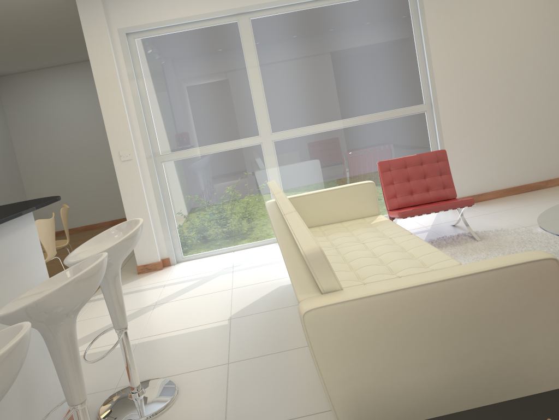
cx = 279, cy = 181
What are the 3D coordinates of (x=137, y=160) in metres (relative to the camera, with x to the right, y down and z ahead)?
(-1.58, -0.23, 5.39)

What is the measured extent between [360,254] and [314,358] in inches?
60.5

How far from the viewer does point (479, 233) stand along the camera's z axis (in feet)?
15.1

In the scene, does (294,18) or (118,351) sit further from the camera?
(294,18)

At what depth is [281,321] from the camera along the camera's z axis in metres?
3.47

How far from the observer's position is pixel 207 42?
5430 millimetres

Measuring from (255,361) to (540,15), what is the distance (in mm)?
5160

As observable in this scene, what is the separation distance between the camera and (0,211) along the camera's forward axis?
8.29 feet

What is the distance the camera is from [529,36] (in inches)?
223

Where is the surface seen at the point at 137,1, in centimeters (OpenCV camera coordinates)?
(-154, -195, 526)

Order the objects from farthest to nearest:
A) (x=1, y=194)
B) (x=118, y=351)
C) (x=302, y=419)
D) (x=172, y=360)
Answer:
(x=1, y=194), (x=118, y=351), (x=172, y=360), (x=302, y=419)

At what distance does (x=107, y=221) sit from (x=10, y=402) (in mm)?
7794

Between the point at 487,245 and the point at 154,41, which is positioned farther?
the point at 154,41

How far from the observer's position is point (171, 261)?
18.4 ft

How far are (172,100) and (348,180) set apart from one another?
2.24 meters

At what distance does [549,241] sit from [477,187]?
6.03 feet

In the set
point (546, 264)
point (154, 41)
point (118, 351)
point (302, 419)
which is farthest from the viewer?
point (154, 41)

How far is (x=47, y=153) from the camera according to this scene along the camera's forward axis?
9.32 metres

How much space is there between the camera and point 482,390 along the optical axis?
1.79 m

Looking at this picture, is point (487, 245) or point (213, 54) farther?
point (213, 54)

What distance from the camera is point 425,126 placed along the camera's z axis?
5740 mm

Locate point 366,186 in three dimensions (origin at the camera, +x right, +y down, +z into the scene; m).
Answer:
(0.76, 0.05, 4.20)

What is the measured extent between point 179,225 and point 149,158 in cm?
84
